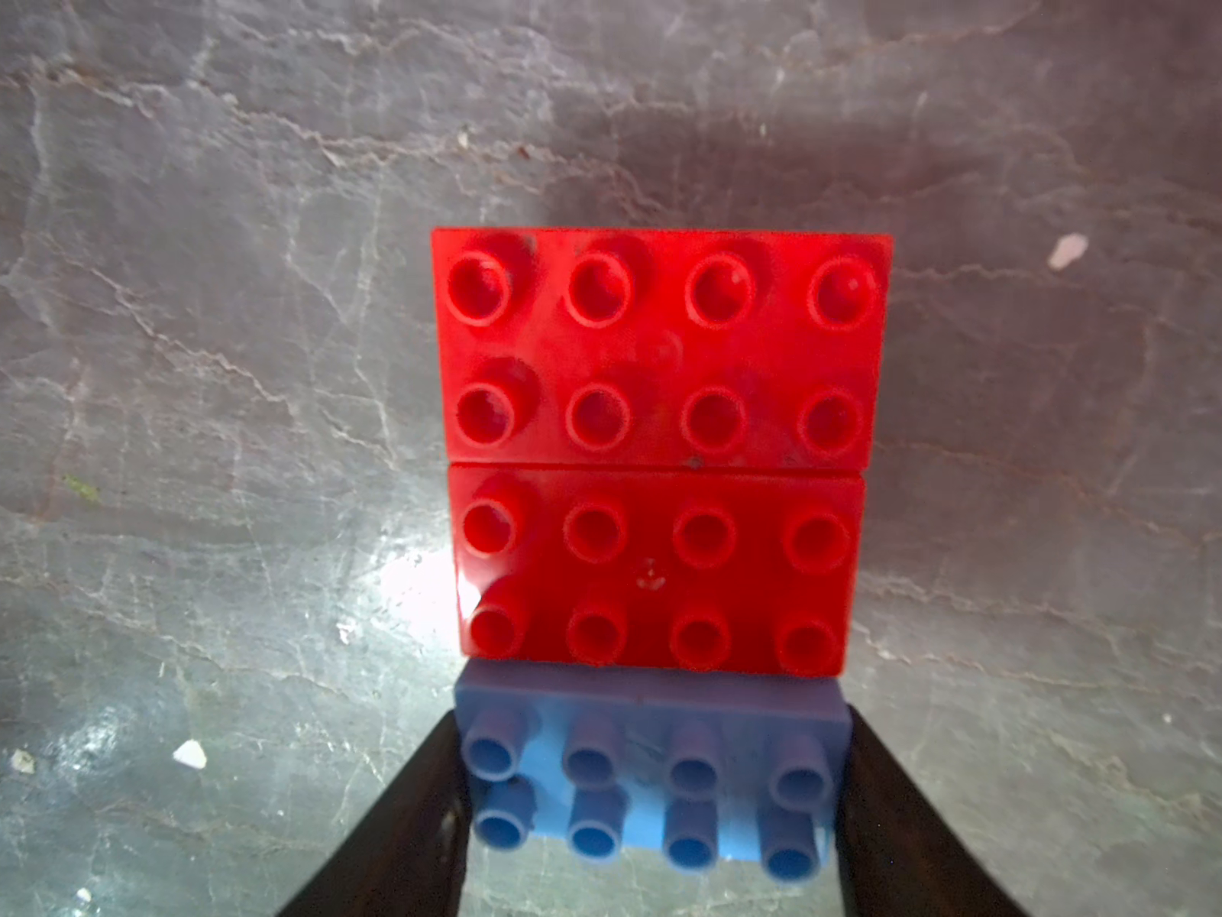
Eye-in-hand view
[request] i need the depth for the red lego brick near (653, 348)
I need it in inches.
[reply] 2.8
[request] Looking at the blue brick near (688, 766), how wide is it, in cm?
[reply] 3.1
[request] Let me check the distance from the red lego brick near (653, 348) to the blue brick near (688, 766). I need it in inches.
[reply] 2.5
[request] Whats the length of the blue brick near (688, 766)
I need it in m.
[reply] 0.060
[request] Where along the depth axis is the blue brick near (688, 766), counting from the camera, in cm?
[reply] 8.4
